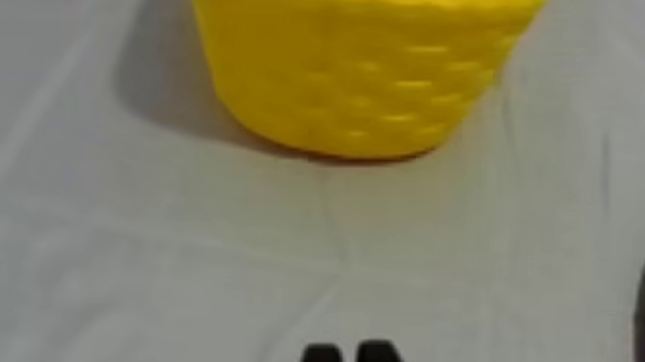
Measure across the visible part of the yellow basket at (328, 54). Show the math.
Real size: about 17.4 cm
Edge pixels: (197, 14), (534, 14)
Apparent size = 534 - 197 = 337 px
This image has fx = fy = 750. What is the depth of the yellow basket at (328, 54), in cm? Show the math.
Depth = focal length * real size / apparent size = 750 * 17.4 / 337 = 38.7 cm
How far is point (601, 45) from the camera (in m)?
0.596
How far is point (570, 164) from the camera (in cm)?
46.9
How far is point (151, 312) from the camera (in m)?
0.345
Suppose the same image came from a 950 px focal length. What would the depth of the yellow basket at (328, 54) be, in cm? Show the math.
Depth = focal length * real size / apparent size = 950 * 17.4 / 337 = 49.1 cm
